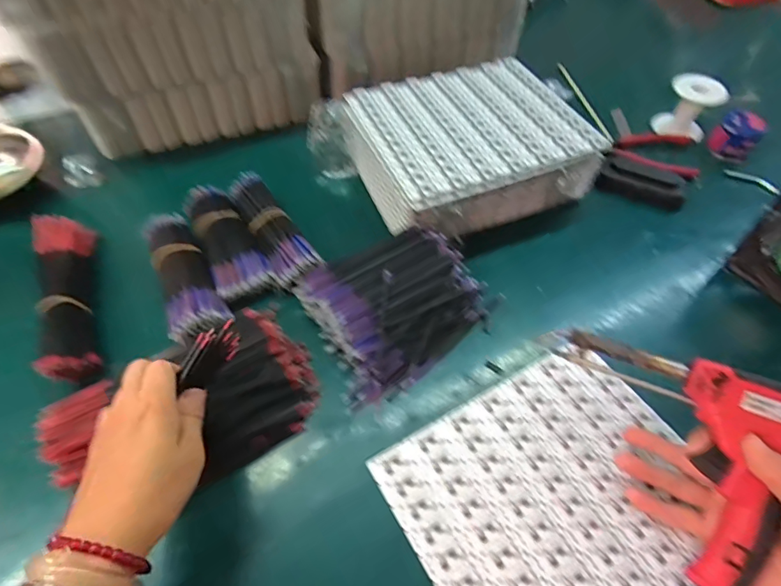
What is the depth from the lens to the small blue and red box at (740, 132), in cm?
62.2
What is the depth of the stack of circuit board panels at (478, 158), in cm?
55.8
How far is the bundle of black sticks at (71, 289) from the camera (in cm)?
45.6
